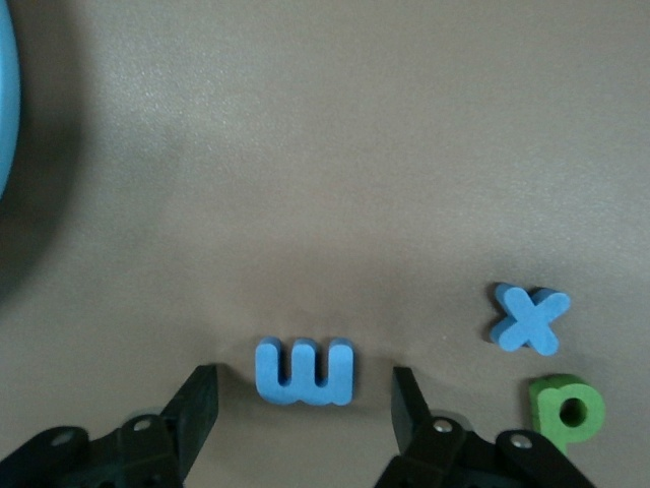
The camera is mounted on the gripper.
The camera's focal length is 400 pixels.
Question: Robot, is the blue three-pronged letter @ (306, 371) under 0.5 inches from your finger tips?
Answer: no

